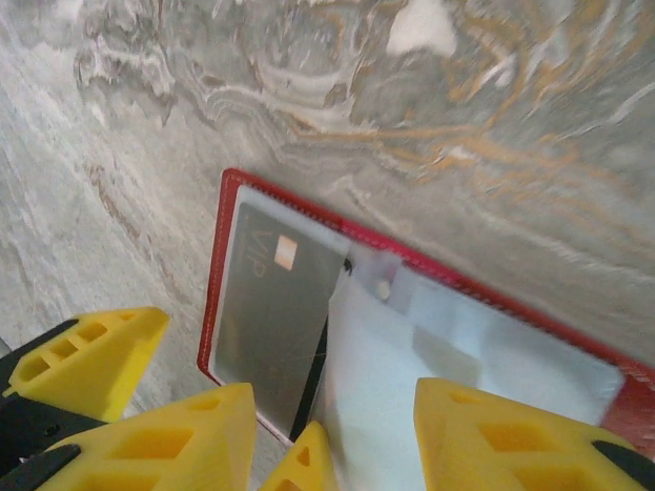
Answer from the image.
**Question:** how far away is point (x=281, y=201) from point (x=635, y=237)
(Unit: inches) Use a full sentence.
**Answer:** The distance from point (x=635, y=237) to point (x=281, y=201) is 4.4 inches.

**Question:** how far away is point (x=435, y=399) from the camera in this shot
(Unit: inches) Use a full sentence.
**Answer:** From the lens, point (x=435, y=399) is about 3.1 inches away.

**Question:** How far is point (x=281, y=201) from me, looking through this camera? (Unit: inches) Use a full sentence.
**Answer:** The distance between the lens and point (x=281, y=201) is 6.3 inches.

